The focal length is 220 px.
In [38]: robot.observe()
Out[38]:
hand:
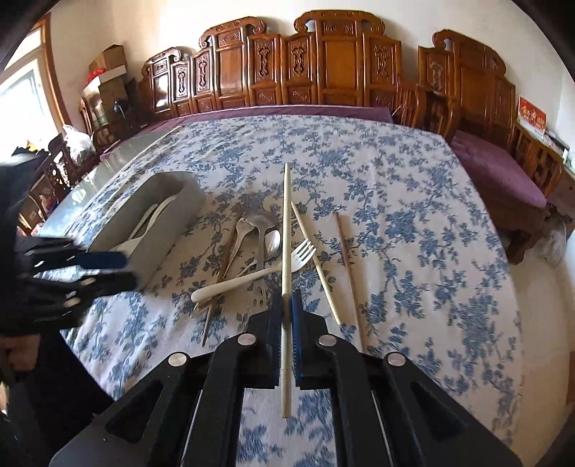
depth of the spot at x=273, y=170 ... 40 cm
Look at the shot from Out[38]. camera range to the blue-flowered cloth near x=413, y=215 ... 29 cm
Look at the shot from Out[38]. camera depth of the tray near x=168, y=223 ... 28 cm
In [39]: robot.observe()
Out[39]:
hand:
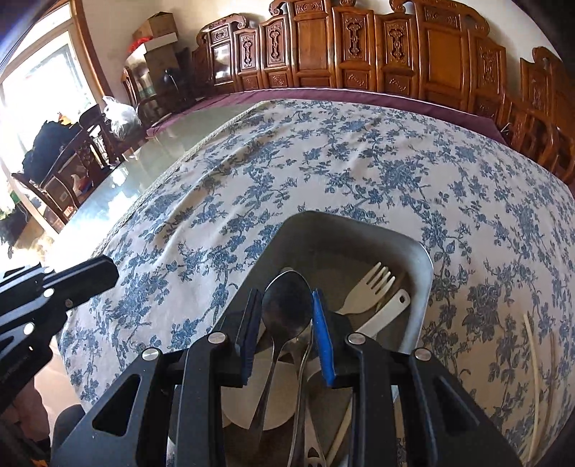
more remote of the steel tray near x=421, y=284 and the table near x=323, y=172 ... the table
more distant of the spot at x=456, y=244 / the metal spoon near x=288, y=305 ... the spot at x=456, y=244
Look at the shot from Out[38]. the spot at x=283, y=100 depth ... 116 cm
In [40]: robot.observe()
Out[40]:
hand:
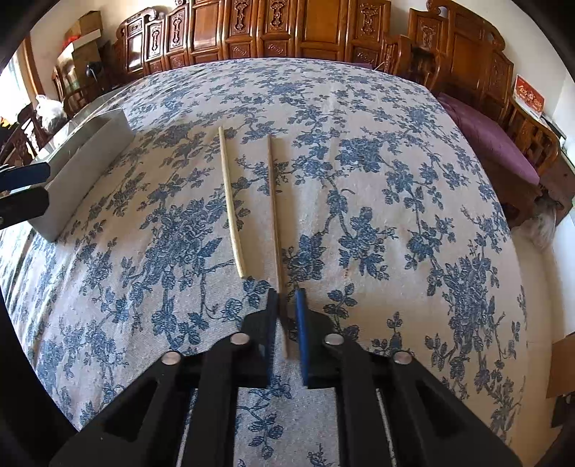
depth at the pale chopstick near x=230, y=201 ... 17 cm
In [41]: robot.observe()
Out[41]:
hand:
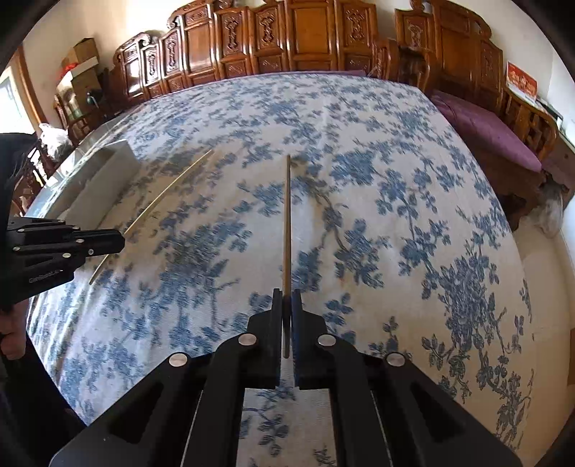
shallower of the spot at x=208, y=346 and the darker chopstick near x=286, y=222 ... the spot at x=208, y=346
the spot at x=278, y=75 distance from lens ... 51 cm
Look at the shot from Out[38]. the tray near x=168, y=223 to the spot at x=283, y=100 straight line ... 123 cm
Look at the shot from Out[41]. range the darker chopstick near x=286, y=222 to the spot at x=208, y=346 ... 11 cm
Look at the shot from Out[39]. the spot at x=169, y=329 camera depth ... 19 cm
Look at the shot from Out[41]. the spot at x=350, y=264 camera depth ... 16 cm
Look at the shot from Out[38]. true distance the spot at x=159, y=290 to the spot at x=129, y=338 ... 8 cm
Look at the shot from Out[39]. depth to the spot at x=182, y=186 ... 36 cm
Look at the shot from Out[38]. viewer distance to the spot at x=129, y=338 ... 21 cm
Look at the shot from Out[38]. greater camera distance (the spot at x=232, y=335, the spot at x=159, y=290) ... the spot at x=159, y=290
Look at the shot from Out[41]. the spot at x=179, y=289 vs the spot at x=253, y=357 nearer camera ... the spot at x=253, y=357
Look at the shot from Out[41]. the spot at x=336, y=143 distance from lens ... 25 cm
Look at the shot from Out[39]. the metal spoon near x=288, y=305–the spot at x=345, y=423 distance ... 11 cm
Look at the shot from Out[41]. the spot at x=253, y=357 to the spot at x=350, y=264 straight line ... 11 cm
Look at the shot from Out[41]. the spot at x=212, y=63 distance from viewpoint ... 99 cm
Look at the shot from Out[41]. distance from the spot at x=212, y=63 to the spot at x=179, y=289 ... 147 cm
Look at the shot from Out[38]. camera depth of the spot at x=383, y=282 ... 23 cm
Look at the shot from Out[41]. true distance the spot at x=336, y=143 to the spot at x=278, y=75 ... 45 cm
